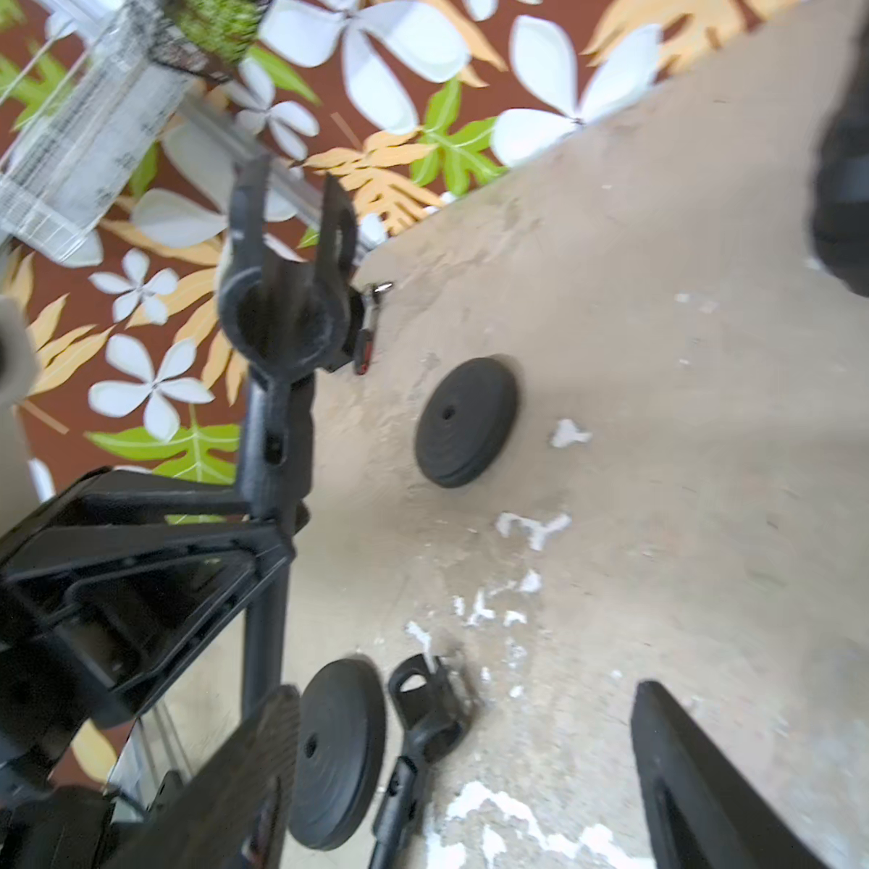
Query: Sideways, where's the disc seen at 472,408 compared to the fingertips? In mm, please.
Result: Right: 5 millimeters
Query: how much further forward from the gripper tips to the disc seen at 472,408
In mm, please.
Result: Approx. 300 millimeters
